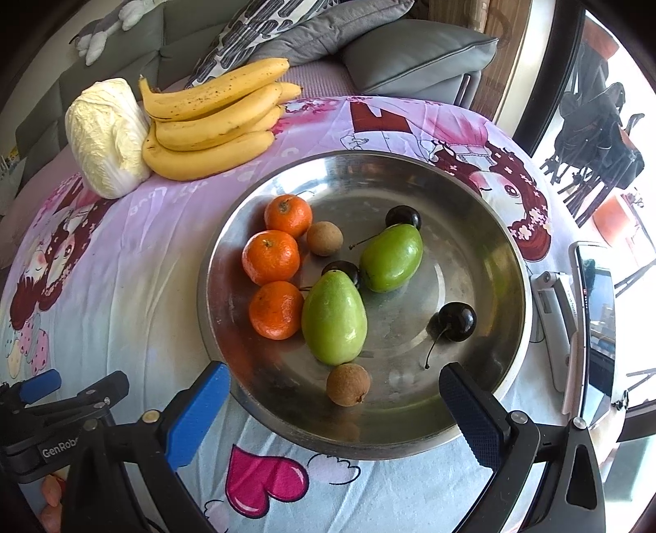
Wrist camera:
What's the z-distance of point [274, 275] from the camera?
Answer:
15.9 centimeters
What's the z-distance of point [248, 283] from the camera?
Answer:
17.7 centimeters
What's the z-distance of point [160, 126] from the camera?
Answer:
19.6 centimeters
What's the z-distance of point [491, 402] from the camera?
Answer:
6.9 centimeters
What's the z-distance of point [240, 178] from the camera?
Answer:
23.2 centimeters
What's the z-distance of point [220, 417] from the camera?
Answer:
13.4 centimeters
